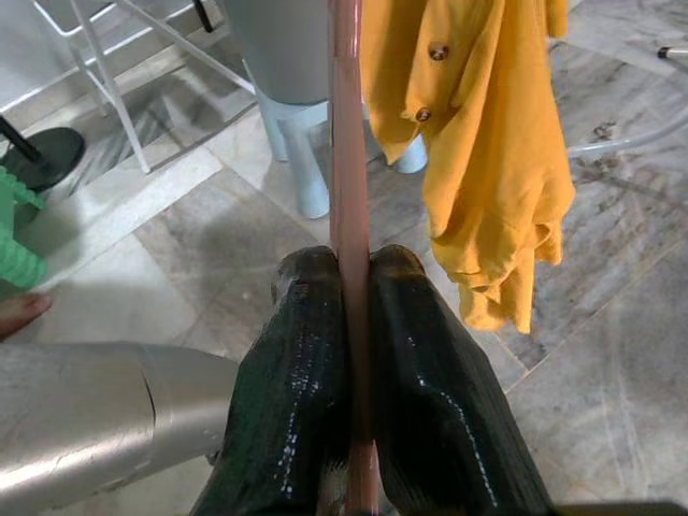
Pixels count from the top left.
> In three-dimensional space, how far apart are the spot at 620,129 and the spot at 619,348?
Approximately 547 mm.
> From the camera, how far is the spot at 615,117?
Depth: 1042 mm.
> which one closer to camera, the spot at 619,348 or the spot at 262,191?
Should be the spot at 619,348.
